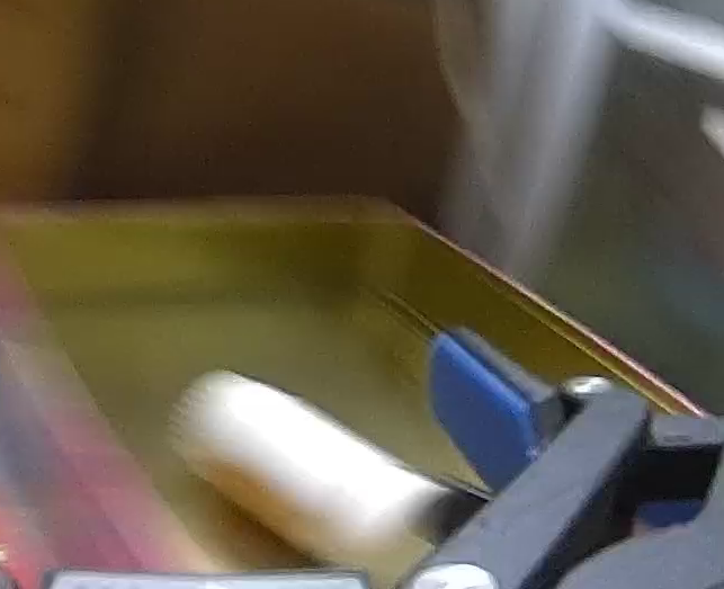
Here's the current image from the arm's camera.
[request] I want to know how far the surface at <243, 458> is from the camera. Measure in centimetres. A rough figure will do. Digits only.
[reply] 36
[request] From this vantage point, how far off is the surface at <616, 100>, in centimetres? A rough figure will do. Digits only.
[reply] 68
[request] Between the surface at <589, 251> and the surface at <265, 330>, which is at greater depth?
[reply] surface at <589, 251>
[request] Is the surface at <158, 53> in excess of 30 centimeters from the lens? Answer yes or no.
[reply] Yes
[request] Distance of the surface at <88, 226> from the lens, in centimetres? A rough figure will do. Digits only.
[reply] 46
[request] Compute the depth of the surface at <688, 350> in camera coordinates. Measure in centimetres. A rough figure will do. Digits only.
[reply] 67
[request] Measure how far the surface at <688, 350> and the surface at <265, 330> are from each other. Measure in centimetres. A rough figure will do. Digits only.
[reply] 37
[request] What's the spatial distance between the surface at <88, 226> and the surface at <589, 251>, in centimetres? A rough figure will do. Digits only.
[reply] 45
